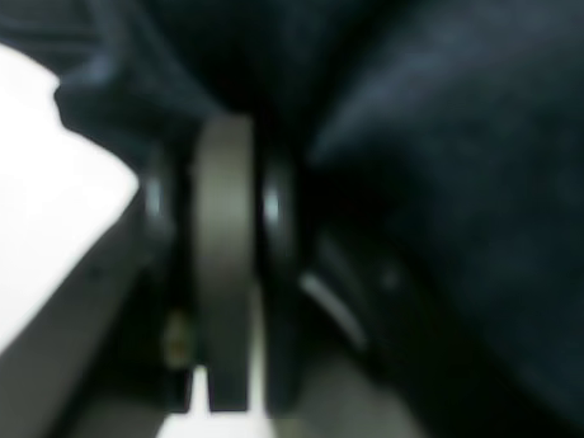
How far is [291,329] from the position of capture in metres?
0.095

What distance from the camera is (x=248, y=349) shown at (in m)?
0.098

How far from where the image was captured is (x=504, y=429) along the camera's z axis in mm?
63

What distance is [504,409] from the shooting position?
0.066 m

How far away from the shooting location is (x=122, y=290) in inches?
3.22

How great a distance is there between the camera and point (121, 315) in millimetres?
78

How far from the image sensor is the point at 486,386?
70 mm

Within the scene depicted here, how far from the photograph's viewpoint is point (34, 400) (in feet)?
0.207
